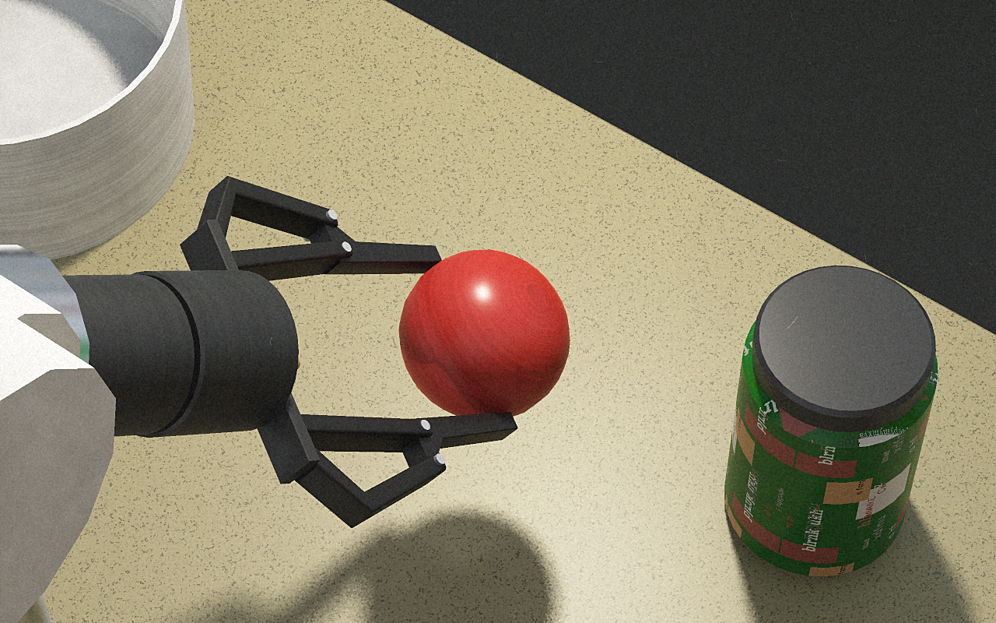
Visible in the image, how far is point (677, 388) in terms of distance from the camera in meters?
1.32

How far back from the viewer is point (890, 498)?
1218 millimetres

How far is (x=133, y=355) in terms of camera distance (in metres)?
1.01

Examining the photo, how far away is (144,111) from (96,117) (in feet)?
0.11

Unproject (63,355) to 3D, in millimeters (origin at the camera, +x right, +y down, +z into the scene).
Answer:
(-115, 12, 770)

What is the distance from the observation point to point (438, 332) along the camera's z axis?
1161 mm

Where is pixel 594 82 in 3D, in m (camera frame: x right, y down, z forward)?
(0.079, -0.186, 2.366)

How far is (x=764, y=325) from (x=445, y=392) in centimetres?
13.2

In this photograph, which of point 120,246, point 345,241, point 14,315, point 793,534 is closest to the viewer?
point 14,315

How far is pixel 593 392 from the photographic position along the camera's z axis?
4.316ft

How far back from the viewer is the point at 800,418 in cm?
116.5

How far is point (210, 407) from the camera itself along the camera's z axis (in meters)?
1.04

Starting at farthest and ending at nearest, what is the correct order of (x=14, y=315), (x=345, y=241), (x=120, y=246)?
(x=120, y=246) > (x=345, y=241) > (x=14, y=315)

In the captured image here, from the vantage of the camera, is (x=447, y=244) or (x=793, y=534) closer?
(x=793, y=534)

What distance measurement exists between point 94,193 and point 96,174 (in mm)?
13

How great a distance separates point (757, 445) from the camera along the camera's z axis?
119.9cm

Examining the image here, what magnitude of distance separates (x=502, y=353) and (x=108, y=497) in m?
0.23

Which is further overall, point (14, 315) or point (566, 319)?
point (566, 319)

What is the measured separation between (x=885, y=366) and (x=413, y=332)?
190 millimetres

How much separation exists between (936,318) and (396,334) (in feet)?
0.82

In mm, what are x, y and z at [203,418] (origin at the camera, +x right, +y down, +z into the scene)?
(-106, 39, 1048)

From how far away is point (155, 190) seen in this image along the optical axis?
1364 mm

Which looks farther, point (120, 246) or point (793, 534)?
point (120, 246)
